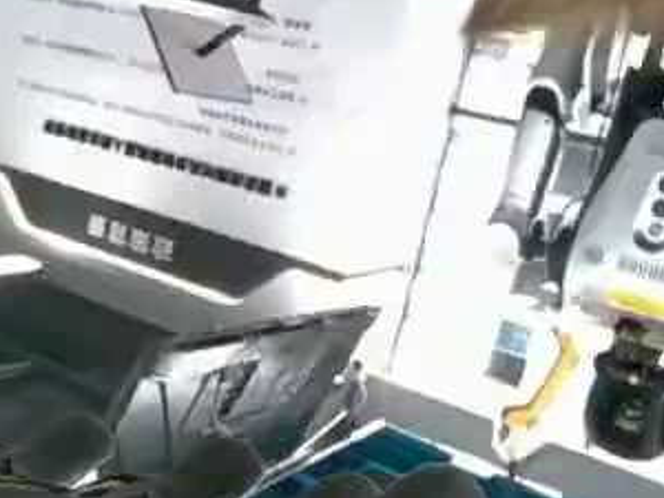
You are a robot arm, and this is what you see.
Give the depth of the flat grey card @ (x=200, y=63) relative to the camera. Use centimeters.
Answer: 211.6 cm
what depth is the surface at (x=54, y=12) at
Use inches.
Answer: 219.8 in
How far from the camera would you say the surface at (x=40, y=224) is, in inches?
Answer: 226.6 in
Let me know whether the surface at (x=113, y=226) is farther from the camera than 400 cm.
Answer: yes
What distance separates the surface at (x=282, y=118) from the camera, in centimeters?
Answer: 526.5 cm
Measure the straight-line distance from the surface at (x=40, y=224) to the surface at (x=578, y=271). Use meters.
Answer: 4.574 m
